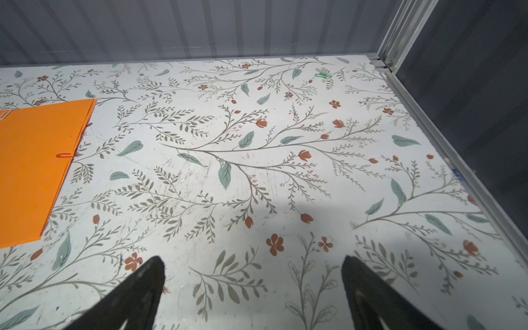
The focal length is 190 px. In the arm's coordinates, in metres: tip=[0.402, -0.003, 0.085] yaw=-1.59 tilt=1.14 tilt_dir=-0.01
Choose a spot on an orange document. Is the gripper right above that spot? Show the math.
Orange document: at (41, 132)
Going straight down, the gripper lands at: (257, 287)
Offset right in the image ≈ -0.286 m
Offset up in the image ≈ 0.158 m
Image right, in the arm's axes = (cos(yaw), sin(yaw)) = (cos(-1.59), sin(-1.59)) = (-0.019, -1.000)
Image up, in the arm's axes = (-sin(yaw), cos(yaw)) = (1.000, -0.019)
Move = offset right * image right + offset up * image up = -0.286 * (-0.019, -1.000) + 0.158 * (1.000, -0.019) = (0.163, 0.283) m
Goal = tip + move = (0.402, -0.003) + (0.163, 0.283) = (0.565, 0.280) m
Length of the move = sqrt(0.163^2 + 0.283^2) = 0.327 m
Lined up (within 0.02 m)? 0.327 >= 0.02, so no
